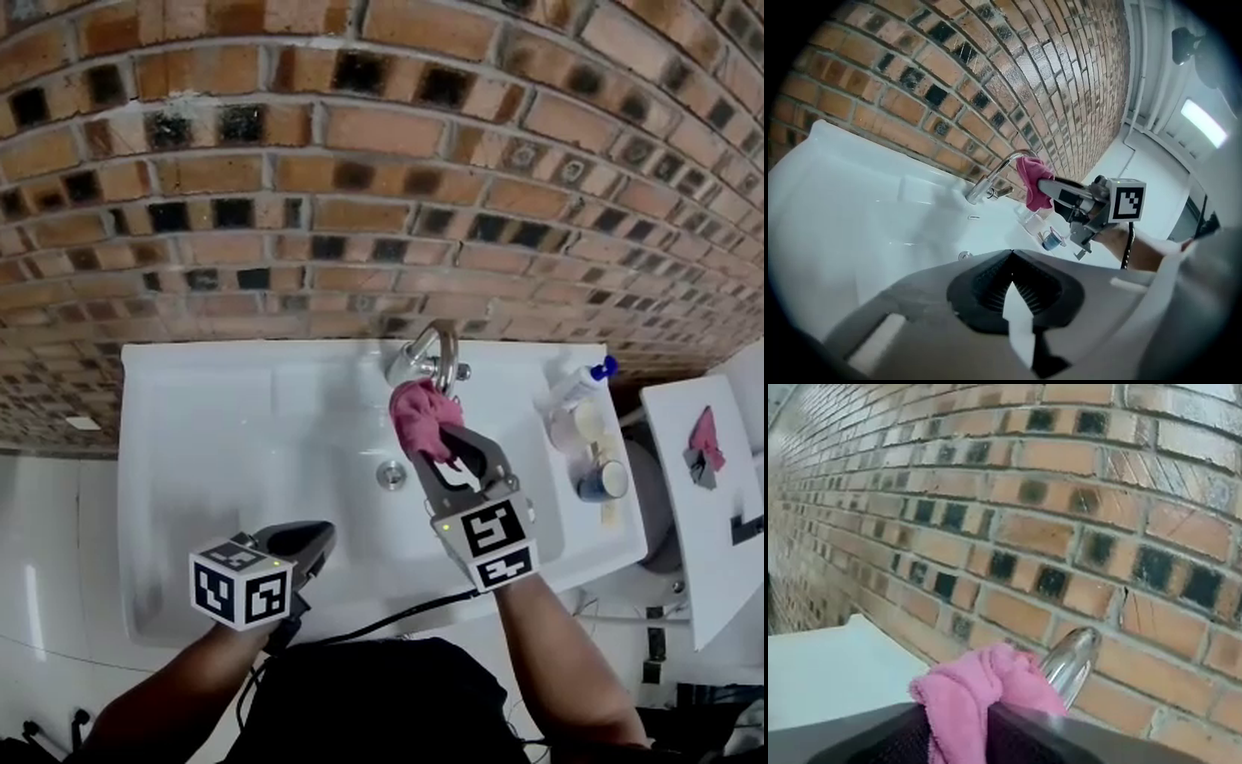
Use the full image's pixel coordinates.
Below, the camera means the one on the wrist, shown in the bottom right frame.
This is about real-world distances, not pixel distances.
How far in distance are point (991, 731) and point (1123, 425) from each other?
377mm

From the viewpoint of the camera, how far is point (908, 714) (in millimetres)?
78

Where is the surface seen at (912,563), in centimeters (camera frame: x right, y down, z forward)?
(-18.3, -2.3, 41.4)

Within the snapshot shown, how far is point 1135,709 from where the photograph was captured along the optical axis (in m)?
0.245

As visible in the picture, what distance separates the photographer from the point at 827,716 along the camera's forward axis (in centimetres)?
22.9

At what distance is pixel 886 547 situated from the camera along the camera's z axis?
1.485 feet

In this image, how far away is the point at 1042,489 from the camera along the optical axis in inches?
12.44

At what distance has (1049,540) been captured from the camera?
310 millimetres

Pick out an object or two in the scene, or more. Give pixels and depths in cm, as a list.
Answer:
- cloth (966, 715): 9.1 cm

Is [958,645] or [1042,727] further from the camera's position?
[958,645]

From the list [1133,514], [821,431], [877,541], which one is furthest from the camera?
[821,431]

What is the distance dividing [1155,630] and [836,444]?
1.033 meters

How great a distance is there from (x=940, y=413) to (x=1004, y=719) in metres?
0.531

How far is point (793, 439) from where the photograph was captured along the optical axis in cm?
99.2

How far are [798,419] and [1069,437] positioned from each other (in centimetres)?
191.0

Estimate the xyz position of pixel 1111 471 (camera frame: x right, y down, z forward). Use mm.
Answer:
(145, -135, 279)

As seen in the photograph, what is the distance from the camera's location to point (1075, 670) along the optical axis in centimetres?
13.5

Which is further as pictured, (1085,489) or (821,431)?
(821,431)
